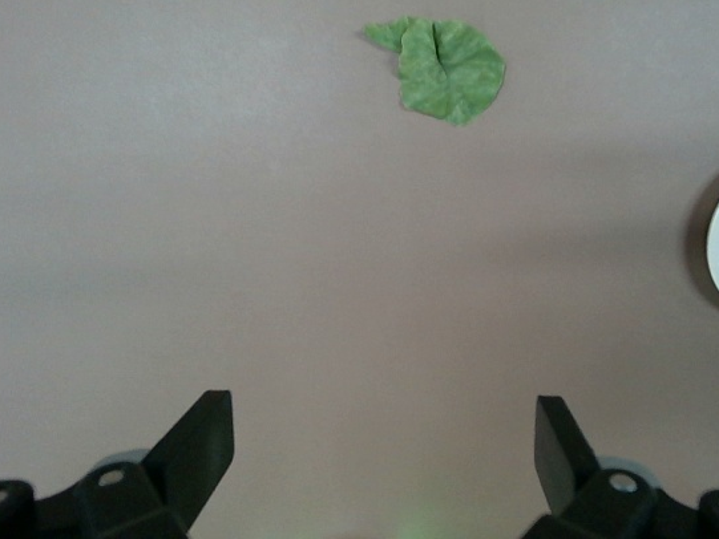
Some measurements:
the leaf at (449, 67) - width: 10 centimeters.
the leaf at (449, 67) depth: 53 centimeters.
